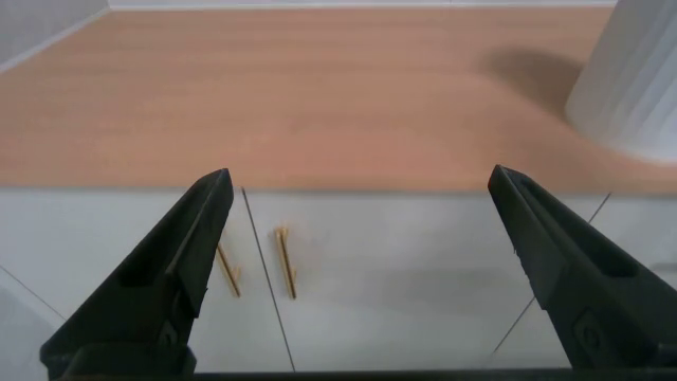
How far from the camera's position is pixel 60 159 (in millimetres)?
388

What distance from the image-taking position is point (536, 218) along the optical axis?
0.332 feet

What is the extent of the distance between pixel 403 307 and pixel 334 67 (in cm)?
40.5

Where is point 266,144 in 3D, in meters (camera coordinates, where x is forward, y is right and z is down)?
(0.396, -0.082, -0.060)

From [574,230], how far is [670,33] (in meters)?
0.330

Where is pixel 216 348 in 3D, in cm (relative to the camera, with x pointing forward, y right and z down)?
(76.3, -27.1, 34.2)

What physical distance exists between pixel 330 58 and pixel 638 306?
0.557 m

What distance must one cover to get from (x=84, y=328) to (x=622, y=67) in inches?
17.51

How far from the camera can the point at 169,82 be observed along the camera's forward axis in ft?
1.706

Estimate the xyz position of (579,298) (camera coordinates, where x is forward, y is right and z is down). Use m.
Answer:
(0.082, 0.059, 0.025)

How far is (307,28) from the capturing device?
0.672m

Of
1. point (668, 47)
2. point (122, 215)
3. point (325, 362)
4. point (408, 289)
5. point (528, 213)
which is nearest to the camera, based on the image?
point (528, 213)

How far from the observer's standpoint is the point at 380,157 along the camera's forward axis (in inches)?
14.80

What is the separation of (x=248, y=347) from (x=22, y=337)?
0.396m

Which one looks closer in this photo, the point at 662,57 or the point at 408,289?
the point at 662,57

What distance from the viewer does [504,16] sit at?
71.2cm

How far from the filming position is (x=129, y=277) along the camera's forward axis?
8.0cm

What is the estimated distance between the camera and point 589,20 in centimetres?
69.0

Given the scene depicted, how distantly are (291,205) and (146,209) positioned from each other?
161 mm

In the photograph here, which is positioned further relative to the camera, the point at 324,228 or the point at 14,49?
the point at 14,49

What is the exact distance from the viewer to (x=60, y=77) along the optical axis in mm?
544

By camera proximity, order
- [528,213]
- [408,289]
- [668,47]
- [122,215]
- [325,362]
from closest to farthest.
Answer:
[528,213], [668,47], [122,215], [408,289], [325,362]
